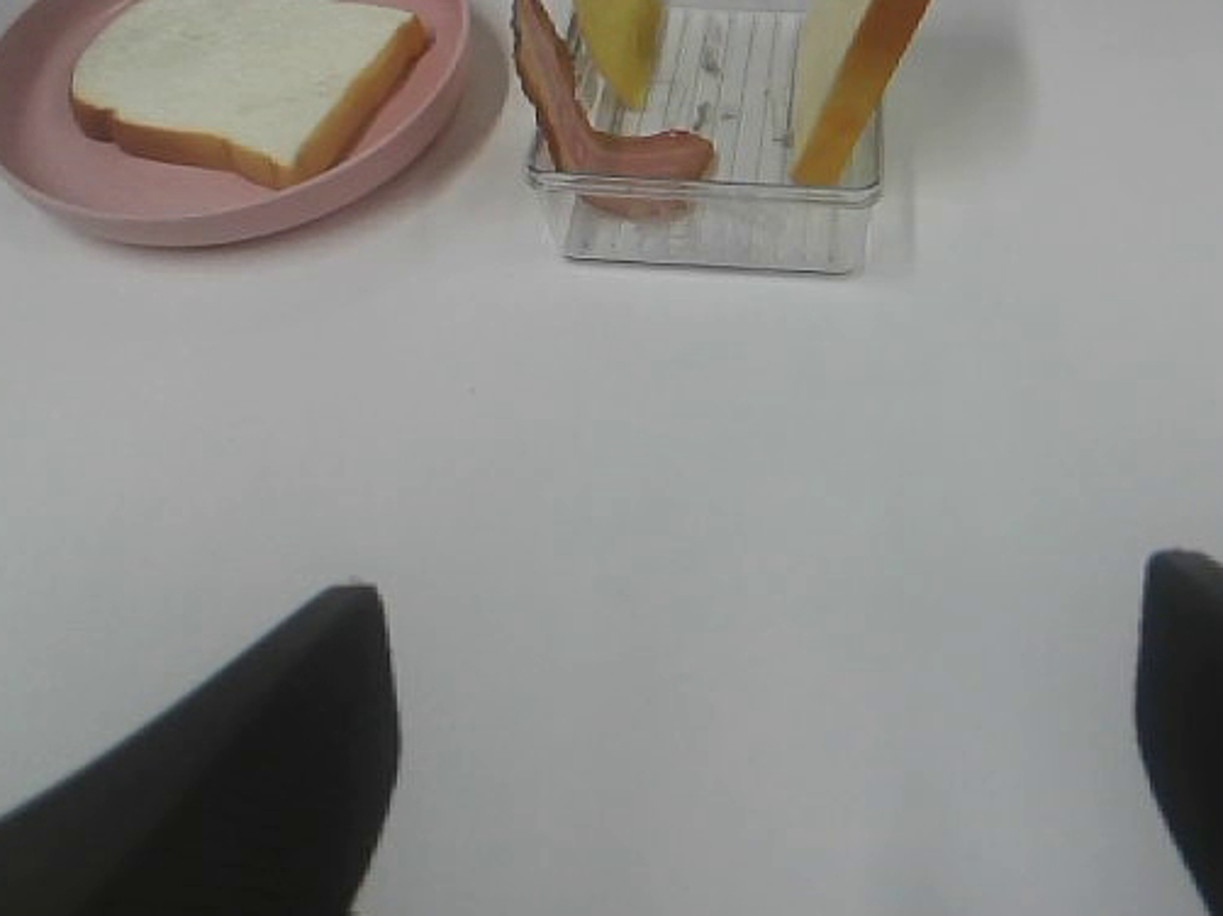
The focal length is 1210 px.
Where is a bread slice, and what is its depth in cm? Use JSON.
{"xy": [257, 81], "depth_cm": 51.6}
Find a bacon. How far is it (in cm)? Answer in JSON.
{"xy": [676, 154], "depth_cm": 49.9}
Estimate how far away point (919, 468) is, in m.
0.42
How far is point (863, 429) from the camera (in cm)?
43.0
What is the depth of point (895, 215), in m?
0.50
